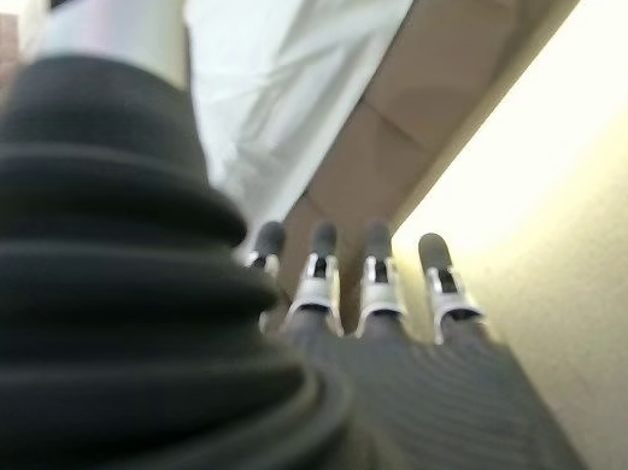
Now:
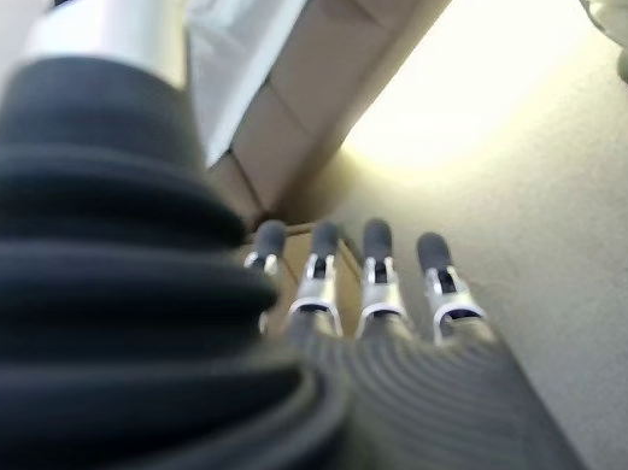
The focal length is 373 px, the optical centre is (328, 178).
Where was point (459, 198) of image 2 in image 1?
[514, 307]
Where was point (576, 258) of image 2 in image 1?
out of view
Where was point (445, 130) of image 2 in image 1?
[488, 235]
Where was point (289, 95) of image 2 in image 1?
[330, 208]
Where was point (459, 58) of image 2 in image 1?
[493, 165]
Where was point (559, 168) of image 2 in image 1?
[620, 278]
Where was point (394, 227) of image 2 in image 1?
hidden
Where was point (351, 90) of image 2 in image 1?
[393, 204]
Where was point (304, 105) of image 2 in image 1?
[346, 218]
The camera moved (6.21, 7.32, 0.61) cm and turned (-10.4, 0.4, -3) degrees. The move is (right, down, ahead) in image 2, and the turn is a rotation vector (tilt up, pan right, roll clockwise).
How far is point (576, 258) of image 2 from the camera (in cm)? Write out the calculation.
Same point in image 1: out of view, so can't triangulate
Depth ≈ 52.1 cm
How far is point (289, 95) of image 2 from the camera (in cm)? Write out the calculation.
Same point in image 1: (330, 208)
Lens distortion: small
Without the rotation = (330, 208) rotated by (10.4, -0.4, 3) degrees = (328, 140)
Shift in y = 140 - 95 = 45 px
Pixels from centre = 140 - 178 = -38 px
Depth = (focal length · move down - pixels from centre · move ahead) / shift = (373 · 7.32 - (-38) · 0.61) / 45 = (2730.36 - (-23.18)) / 45 = 2753.54 / 45 = 61.2 cm
